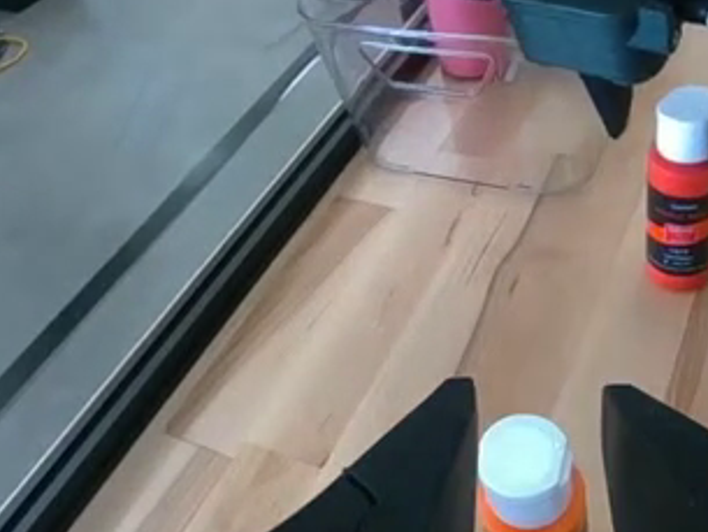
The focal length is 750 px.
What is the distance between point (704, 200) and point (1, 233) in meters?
2.046

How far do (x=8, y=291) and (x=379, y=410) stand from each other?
1.749m

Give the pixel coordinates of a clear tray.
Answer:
[416, 112]

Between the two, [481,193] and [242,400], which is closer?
[242,400]

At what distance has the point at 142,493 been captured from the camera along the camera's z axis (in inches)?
14.06

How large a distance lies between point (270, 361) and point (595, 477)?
173mm

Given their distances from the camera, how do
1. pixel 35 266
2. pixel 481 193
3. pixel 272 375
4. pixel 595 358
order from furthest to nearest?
pixel 35 266 > pixel 481 193 > pixel 272 375 > pixel 595 358

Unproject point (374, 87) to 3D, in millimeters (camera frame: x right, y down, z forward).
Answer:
(15, -110, 469)

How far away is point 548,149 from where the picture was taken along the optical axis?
0.448 meters

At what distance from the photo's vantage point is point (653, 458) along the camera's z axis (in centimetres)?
7.7

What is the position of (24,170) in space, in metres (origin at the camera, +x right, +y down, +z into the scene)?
(-0.901, -0.263, 2.257)

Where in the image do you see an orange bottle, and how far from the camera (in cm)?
(530,519), 21.0 cm

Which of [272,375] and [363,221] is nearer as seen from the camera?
[272,375]

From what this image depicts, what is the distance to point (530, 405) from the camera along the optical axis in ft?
1.087

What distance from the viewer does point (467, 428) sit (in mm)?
88

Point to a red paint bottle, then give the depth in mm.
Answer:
(681, 205), 308 mm

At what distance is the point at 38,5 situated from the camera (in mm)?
3010

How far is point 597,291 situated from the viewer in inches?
14.36

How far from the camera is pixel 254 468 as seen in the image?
35.0cm

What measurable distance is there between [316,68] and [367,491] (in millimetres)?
2255
